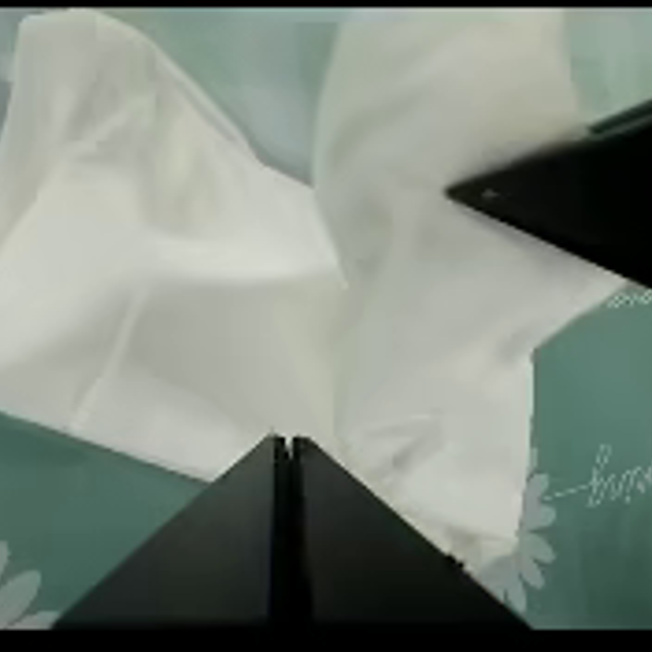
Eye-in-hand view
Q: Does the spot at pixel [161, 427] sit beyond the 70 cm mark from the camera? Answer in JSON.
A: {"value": false}
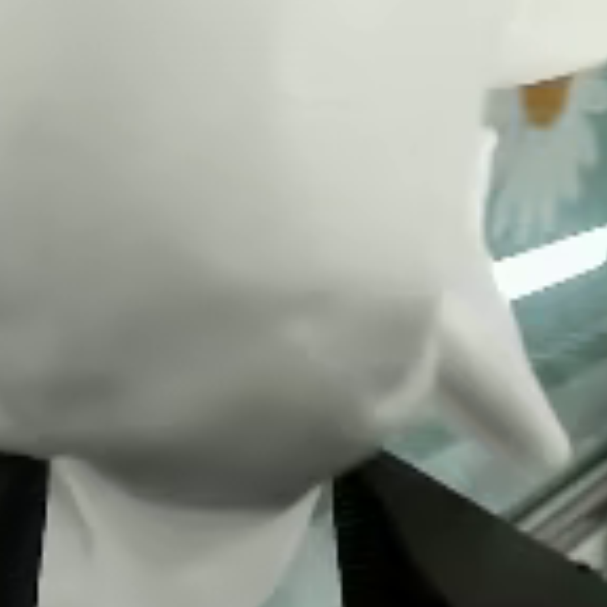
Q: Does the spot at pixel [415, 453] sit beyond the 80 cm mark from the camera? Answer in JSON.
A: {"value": false}
